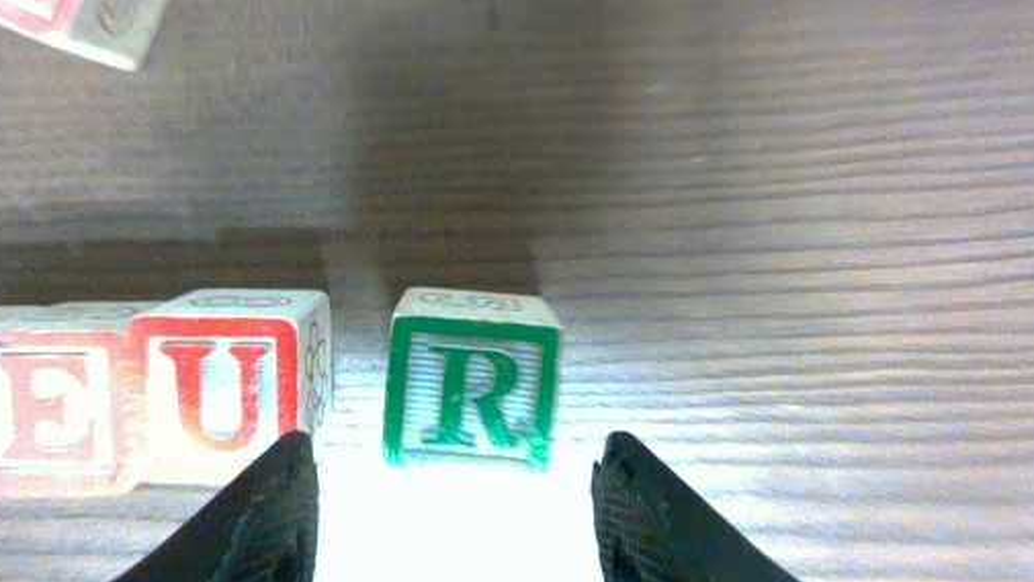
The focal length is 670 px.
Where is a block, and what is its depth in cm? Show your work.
Position in the image: (474, 339)
Edge pixels: (389, 375), (555, 388)
Span in pixels = √((555 - 389)² + (388 - 375)²) = 167 px
Real span ≈ 2.9 cm
Depth = focal length × real span / span in pixels = 670 × 2.9 / 167 = 11.6 cm
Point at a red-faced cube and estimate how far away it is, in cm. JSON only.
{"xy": [56, 398], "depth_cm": 11.8}
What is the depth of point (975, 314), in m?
0.14
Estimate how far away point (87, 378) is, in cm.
11.8
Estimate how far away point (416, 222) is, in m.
0.14
